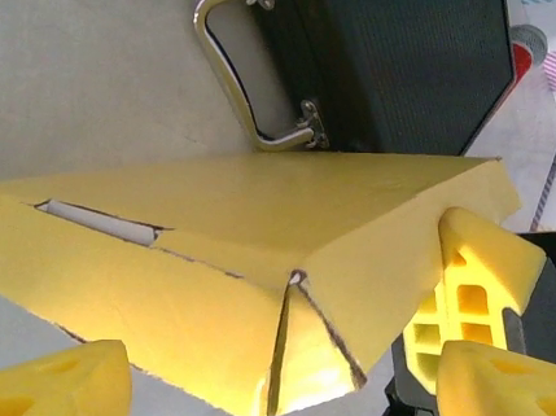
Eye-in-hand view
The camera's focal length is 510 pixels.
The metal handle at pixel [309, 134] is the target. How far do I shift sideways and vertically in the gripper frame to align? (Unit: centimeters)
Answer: Right: 1.7 centimeters, down: 4.1 centimeters
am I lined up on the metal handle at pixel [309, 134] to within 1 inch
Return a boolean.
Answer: False
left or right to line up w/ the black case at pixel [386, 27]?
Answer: Right
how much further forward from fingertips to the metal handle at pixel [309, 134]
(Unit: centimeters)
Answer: 22.1 centimeters
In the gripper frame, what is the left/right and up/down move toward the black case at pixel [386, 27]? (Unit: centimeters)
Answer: Right: 6.1 centimeters, up: 2.1 centimeters
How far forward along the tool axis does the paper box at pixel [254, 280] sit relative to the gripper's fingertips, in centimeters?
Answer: 2.2 centimeters
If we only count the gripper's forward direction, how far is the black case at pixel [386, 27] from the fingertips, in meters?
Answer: 0.229 meters
